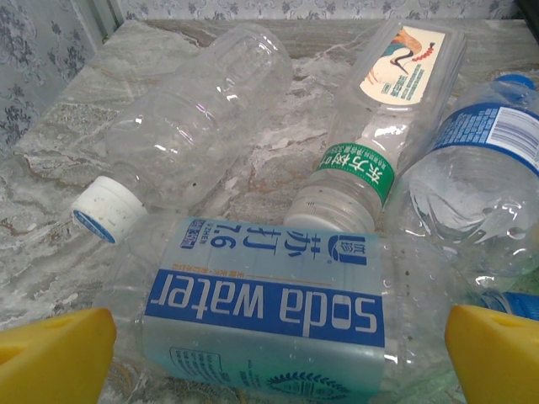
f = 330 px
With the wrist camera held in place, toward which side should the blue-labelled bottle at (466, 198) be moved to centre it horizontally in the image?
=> Left.
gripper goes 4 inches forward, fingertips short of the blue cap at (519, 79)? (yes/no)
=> Yes.
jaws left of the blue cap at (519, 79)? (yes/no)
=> Yes.
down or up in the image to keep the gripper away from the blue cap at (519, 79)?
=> Down.
